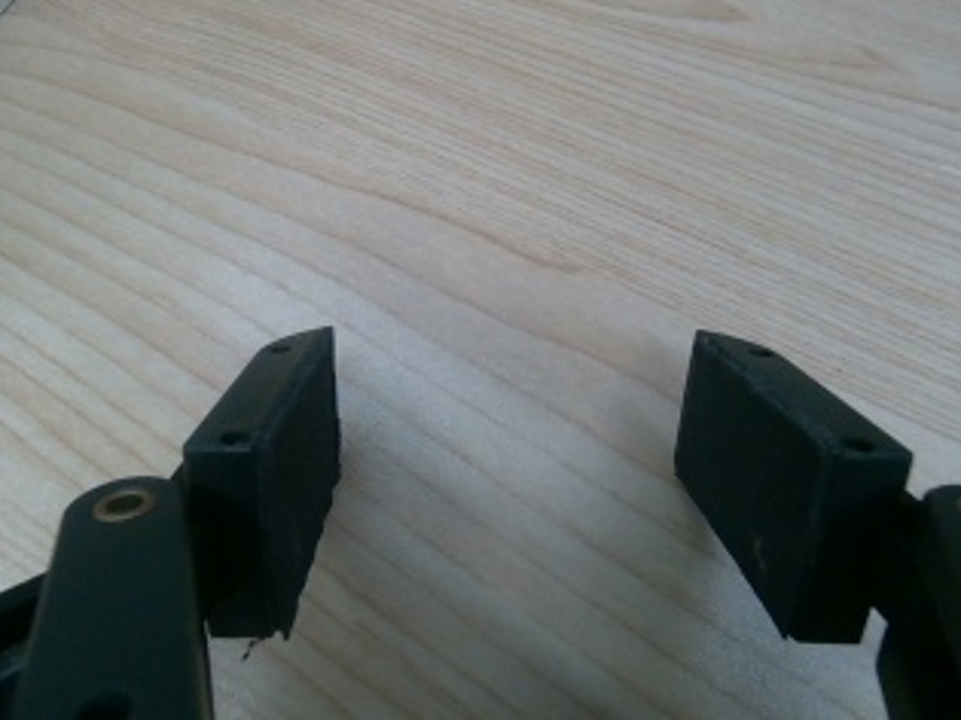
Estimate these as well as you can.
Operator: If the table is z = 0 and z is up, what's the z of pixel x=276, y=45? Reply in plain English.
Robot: It's 0.0 cm up.
